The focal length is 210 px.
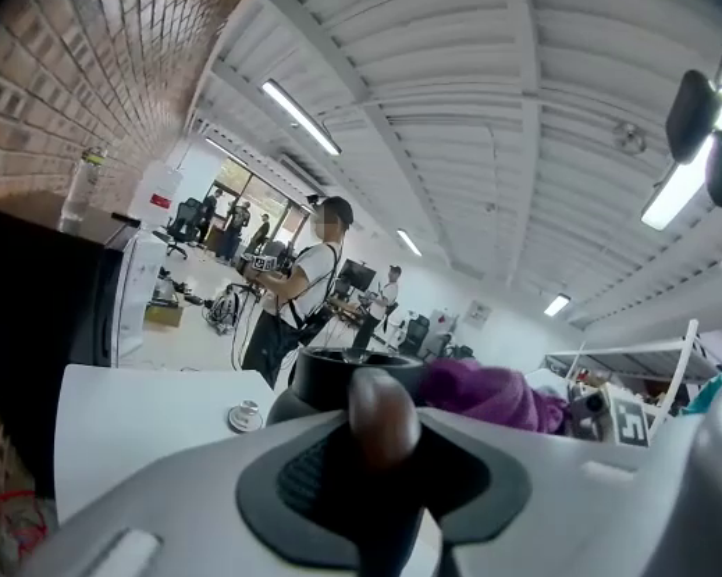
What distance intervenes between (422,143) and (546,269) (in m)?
2.802

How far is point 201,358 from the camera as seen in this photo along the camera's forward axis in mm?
1561

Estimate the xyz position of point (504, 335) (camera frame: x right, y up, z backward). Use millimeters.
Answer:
(3059, -968, -3847)

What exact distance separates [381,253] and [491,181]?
11.631ft

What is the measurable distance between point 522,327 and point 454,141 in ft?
12.767

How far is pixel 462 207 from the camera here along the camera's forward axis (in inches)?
113.95

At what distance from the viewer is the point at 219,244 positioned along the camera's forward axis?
4483mm

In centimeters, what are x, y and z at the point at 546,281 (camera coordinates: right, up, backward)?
(340.5, 19.9, -310.2)

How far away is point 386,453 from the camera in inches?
2.71

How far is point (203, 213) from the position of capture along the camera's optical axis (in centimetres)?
368.6

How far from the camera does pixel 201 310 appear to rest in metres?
2.238

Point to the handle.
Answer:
(383, 416)

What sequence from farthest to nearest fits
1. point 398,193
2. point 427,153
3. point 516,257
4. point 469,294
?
point 469,294
point 398,193
point 516,257
point 427,153

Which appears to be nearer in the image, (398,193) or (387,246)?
(398,193)

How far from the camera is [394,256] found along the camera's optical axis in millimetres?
5310

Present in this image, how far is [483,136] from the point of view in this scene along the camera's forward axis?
157.3 cm

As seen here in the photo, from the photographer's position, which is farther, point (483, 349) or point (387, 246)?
point (387, 246)

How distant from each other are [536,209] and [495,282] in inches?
102.49
